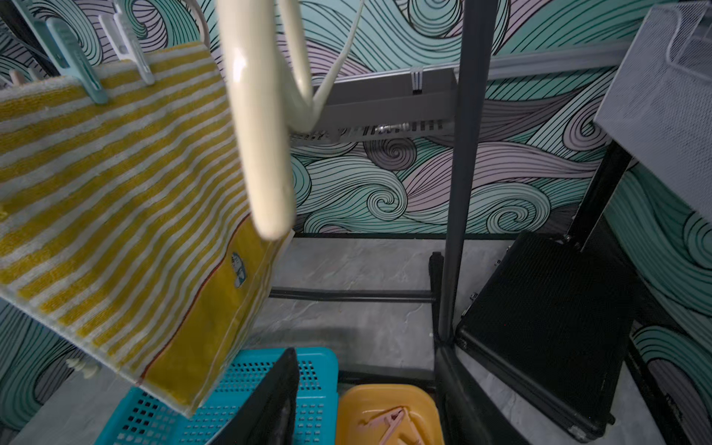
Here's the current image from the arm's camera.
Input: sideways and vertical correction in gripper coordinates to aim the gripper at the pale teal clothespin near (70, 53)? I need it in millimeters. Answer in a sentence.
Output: It's 237 mm to the left and 110 mm up in the gripper's frame.
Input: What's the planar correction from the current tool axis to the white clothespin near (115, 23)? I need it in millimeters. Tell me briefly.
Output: Go 245 mm to the left and 139 mm up.
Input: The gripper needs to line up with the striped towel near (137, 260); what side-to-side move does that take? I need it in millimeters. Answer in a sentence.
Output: Centering the tool tip on the striped towel near (137, 260) calls for a sideways translation of 219 mm to the left.
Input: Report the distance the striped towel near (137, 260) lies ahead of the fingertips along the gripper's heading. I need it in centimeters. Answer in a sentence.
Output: Along the gripper's pointing direction, the striped towel near (137, 260) lies ahead of the fingertips by 13.5 cm.
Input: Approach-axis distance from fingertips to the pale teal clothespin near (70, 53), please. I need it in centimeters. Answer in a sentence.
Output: In the gripper's forward direction, the gap from the tips to the pale teal clothespin near (70, 53) measures 17.1 cm.
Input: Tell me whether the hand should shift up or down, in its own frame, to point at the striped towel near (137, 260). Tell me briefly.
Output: Move the gripper down.
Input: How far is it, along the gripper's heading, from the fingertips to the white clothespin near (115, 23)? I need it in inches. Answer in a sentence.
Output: The gripper's remaining advance to be level with the white clothespin near (115, 23) is 9.2 in.
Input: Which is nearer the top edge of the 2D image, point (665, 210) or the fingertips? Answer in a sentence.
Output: Point (665, 210) is nearer the top of the 2D image than the fingertips.
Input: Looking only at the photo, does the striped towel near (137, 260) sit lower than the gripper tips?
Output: No.
